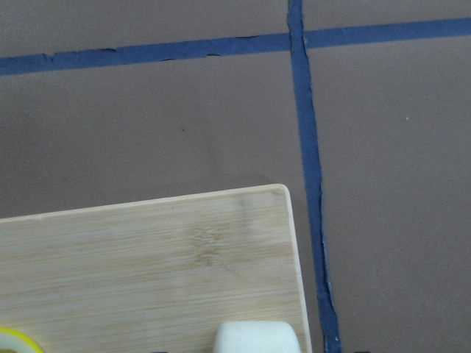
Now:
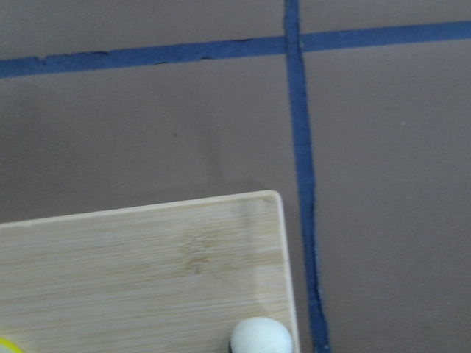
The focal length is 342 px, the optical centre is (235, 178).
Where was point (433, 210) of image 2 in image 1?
[438, 202]
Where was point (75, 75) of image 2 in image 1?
[83, 72]
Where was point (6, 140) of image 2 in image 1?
[14, 136]
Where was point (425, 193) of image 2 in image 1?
[429, 184]
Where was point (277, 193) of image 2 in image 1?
[285, 186]
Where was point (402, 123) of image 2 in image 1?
[406, 117]
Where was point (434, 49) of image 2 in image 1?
[435, 45]
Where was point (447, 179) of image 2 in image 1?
[451, 171]
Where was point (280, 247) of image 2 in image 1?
[289, 239]
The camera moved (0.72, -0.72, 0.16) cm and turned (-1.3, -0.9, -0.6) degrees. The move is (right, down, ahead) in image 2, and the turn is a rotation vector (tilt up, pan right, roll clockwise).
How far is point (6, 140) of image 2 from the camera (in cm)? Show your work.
Match in image 1: (14, 136)
Lens distortion: small
Without the rotation = (14, 136) rotated by (1.3, 0.9, 0.6) degrees = (21, 126)
Parallax in x = 21 - 6 = 15 px
Pixels from centre = 21 - 235 = -214 px
Depth = (focal length · move right - pixels from centre · move ahead) / parallax = (342 · 0.72 - (-214) · 0.16) / 15 = (246.24 - (-34.24)) / 15 = 280.48 / 15 = 18.7 cm
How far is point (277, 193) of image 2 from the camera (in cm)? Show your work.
Match in image 1: (285, 186)
Lens distortion: small
Without the rotation = (285, 186) rotated by (1.3, 0.9, 0.6) degrees = (290, 179)
Parallax in y = 179 - 193 = -14 px
Pixels from centre = 179 - 178 = 1 px
Depth = (focal length · move down - pixels from centre · move ahead) / parallax = (342 · (-0.72) - 1 · 0.16) / (-14) = (-246.24 - 0.16) / (-14) = -246.4 / (-14) = 17.6 cm
